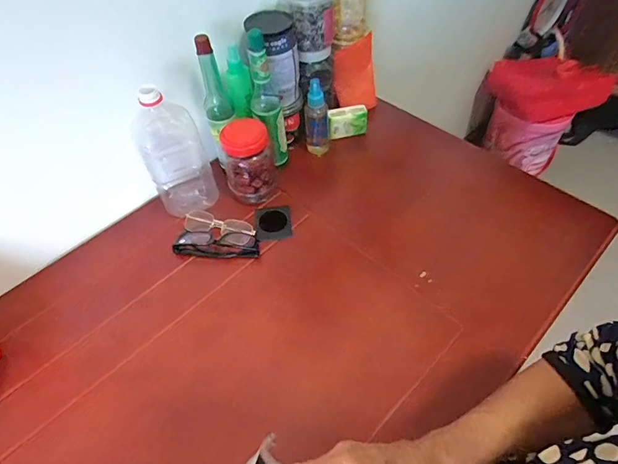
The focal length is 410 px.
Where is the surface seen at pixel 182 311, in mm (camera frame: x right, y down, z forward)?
(-185, 116, 603)

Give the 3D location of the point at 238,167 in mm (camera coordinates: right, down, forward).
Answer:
(-110, -100, 646)

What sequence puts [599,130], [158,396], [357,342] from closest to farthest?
[158,396] → [357,342] → [599,130]

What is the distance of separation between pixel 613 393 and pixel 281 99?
57.9 centimetres

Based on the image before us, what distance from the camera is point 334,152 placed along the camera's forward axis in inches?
30.99

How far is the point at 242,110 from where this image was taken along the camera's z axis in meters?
0.662

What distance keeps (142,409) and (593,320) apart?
2.285 m

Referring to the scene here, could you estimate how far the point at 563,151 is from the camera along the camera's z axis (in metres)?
1.676

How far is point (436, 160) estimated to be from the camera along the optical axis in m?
0.790

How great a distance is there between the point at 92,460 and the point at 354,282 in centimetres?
38.6

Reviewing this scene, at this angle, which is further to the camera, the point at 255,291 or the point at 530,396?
the point at 255,291

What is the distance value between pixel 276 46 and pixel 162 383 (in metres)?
0.502

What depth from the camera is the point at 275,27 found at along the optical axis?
0.644 metres

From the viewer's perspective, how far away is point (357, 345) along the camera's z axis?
0.573 meters

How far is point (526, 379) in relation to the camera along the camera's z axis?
1.138ft

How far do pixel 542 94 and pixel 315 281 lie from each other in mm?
1202

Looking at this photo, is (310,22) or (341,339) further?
(310,22)

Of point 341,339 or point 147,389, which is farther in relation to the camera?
point 341,339

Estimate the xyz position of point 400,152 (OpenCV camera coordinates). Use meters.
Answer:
(0.181, -0.157, 0.812)

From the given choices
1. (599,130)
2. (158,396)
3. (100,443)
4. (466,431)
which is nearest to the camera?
(466,431)

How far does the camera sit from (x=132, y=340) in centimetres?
57.2

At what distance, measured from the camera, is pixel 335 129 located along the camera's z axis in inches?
29.67

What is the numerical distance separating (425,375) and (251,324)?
9.74 inches
